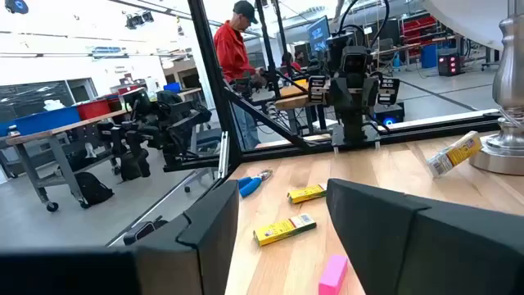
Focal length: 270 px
Operator: Fingertip proximity: the yellow box at 288,228 or the pink eraser block at 332,277?
Robot: pink eraser block
